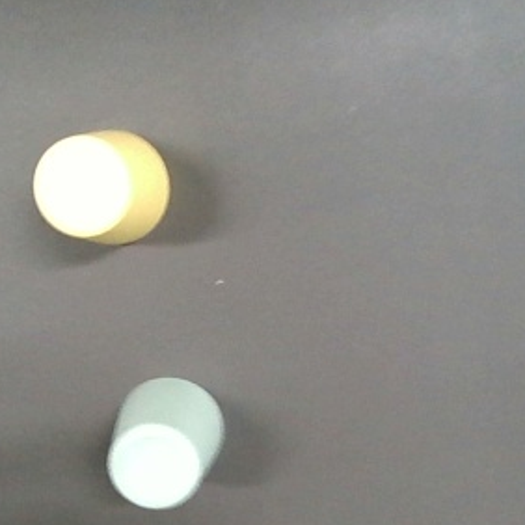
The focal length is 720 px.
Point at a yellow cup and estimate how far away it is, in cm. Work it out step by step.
Pixel: (101, 183)
Opposite edges: (101, 131), (101, 242)
Size in pixels = 242 − 131 = 111 px
Physical size ≈ 6.3 cm
Depth = focal length × physical size / size in pixels = 720 × 6.3 / 111 = 40.9 cm
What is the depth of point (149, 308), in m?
0.506
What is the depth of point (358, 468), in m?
0.526
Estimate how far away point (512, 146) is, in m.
0.467
